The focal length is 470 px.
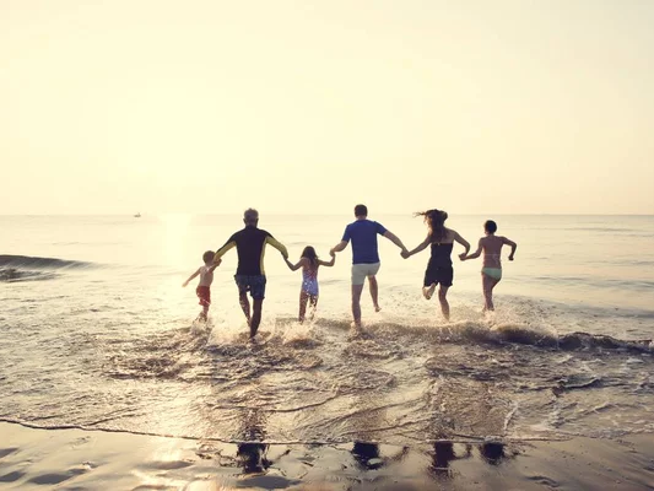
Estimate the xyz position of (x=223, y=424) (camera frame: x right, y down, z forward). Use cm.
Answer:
(-119, 206, 537)

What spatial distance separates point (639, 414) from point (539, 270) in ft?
68.9

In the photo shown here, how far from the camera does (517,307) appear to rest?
1476 centimetres

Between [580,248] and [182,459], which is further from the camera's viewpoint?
[580,248]

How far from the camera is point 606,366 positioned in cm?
805

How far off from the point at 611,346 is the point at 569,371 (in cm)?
230

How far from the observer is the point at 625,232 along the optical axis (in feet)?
235

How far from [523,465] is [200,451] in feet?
10.2

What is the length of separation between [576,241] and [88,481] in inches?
2190

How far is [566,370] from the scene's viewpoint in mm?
7756

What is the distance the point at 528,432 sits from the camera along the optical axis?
5191 millimetres

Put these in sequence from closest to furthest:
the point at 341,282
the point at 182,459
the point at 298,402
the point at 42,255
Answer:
1. the point at 182,459
2. the point at 298,402
3. the point at 341,282
4. the point at 42,255

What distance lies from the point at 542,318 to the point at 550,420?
804 centimetres

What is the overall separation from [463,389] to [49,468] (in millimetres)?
5066

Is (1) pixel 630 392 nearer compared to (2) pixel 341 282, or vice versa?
(1) pixel 630 392

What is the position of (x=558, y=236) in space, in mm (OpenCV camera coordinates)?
(30806, -1207, 62668)

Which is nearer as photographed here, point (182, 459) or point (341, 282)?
point (182, 459)

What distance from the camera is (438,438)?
5.00 metres

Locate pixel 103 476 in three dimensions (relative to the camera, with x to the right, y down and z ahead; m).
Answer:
(-2.00, 2.07, 4.15)

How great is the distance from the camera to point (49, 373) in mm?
7377

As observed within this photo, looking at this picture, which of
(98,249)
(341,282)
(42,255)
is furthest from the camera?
(98,249)

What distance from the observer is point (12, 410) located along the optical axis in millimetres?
5772

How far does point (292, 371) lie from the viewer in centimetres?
757
